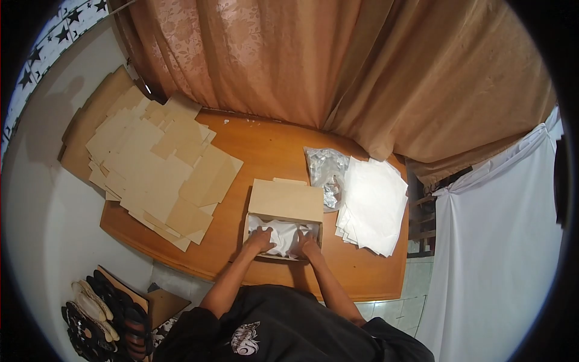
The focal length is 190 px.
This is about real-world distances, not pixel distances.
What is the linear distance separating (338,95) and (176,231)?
830 millimetres

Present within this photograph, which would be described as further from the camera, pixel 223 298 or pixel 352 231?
pixel 352 231

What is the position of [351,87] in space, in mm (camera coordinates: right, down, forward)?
(243, -342, 581)

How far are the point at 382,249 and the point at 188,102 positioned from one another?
3.757ft

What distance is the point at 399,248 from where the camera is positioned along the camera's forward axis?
2.323ft

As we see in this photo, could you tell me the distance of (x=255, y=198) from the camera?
0.637m

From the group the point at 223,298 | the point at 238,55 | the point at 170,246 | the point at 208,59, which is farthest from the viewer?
the point at 170,246

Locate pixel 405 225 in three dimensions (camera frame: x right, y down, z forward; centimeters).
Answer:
(59.2, 21.4, 75.1)

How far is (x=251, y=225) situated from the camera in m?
0.648

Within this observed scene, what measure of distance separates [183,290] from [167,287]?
12.8 centimetres

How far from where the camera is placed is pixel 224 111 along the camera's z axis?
0.866 meters

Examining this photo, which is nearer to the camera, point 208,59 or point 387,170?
point 208,59

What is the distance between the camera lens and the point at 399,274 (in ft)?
2.180

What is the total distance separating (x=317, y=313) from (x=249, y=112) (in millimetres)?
877

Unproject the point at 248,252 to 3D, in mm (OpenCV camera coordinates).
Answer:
(-99, 195, 482)

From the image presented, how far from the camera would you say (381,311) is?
1160mm

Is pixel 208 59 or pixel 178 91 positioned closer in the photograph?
pixel 208 59

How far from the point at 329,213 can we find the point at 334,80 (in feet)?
1.707

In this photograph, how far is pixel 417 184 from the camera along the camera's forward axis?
152.8 cm

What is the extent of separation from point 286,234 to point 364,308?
122.7 cm

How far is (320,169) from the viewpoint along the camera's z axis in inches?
30.07

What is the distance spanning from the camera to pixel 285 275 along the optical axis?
0.637 m

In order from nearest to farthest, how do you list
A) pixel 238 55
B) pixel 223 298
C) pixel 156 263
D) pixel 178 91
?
pixel 223 298
pixel 238 55
pixel 178 91
pixel 156 263
